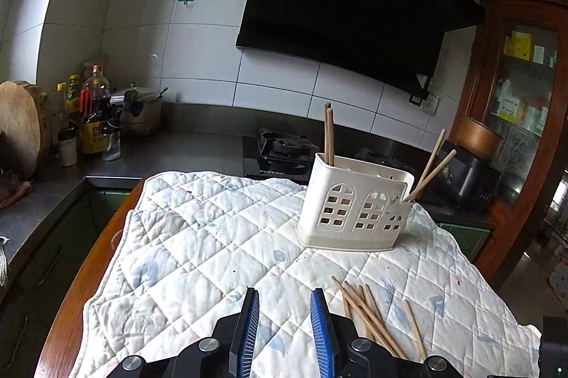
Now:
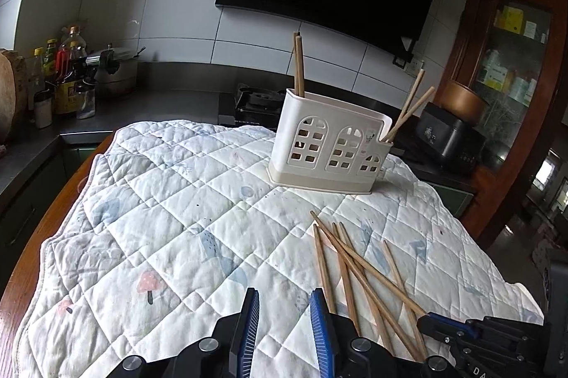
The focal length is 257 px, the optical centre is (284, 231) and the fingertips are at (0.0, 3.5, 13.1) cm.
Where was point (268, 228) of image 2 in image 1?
[301, 295]
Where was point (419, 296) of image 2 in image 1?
[436, 350]
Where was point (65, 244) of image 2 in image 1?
[109, 308]
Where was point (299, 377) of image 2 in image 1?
out of view
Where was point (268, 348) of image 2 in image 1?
out of view
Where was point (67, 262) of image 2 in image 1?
[113, 326]
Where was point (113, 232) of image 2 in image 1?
[154, 297]
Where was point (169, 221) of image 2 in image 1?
[208, 287]
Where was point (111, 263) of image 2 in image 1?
[156, 329]
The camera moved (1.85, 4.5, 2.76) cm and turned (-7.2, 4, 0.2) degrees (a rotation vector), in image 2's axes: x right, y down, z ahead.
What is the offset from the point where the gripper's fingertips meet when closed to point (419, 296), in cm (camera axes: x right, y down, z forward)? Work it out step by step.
Match in image 1: (436, 350)
Lens distortion: too large to triangulate
Estimated depth ≈ 28.5 cm
Right of the camera ≈ 17.0 cm
Down from the camera ≈ 8.2 cm
Offset = (right, down, depth) − fingertips = (17.0, 8.2, 28.5) − (0.0, 3.5, 13.1) = (17.0, 4.7, 15.4) cm
Would closing now pinch that exact spot? no
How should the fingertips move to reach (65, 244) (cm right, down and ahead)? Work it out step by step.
Match in image 1: (109, 308)
Lens distortion: too large to triangulate
Estimated depth ≈ 20.1 cm
Right of the camera ≈ -23.7 cm
Down from the camera ≈ 1.4 cm
Offset = (right, down, depth) − fingertips = (-23.7, 1.4, 20.1) − (0.0, 3.5, 13.1) = (-23.7, -2.1, 7.0) cm
Would closing now pinch that exact spot? no
